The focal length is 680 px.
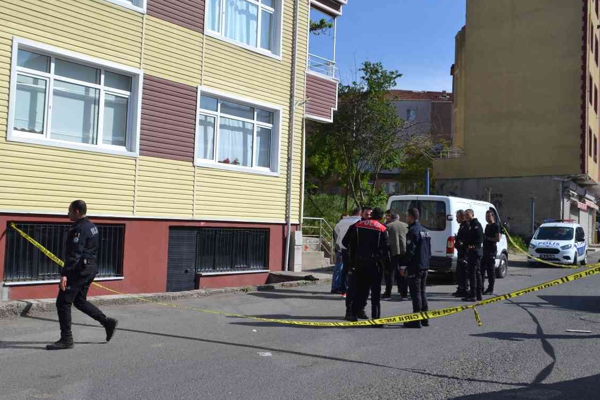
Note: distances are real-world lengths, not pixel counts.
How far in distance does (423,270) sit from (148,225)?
5.94m

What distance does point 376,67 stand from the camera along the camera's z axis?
29840 mm

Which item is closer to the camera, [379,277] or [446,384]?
[446,384]

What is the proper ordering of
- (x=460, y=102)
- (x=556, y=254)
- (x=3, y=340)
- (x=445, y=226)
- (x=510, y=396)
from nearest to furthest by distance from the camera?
(x=510, y=396)
(x=3, y=340)
(x=445, y=226)
(x=556, y=254)
(x=460, y=102)

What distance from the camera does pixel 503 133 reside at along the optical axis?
1508 inches

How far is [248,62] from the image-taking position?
1586 cm

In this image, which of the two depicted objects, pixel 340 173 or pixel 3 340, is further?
pixel 340 173

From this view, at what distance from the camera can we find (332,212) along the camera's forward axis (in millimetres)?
26962

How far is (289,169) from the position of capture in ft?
56.1

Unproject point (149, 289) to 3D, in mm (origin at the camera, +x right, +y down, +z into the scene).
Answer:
(-3025, 1788, 13685)

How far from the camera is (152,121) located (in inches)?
535

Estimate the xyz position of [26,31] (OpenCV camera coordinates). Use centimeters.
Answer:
(-463, -286, 1140)

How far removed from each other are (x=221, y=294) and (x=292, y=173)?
475cm

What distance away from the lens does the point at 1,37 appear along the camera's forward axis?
36.2 feet

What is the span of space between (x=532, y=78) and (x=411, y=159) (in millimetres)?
7983

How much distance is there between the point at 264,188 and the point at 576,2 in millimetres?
27410

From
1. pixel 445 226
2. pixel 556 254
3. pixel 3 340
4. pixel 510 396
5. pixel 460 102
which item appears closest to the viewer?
pixel 510 396

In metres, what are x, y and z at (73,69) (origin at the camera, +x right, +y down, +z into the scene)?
(-4.14, -2.38, 12.34)

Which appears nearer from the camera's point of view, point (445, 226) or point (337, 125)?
point (445, 226)

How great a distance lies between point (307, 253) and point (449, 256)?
4.00 metres

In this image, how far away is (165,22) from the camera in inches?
545

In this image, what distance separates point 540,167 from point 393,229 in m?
27.9

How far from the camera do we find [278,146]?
660 inches
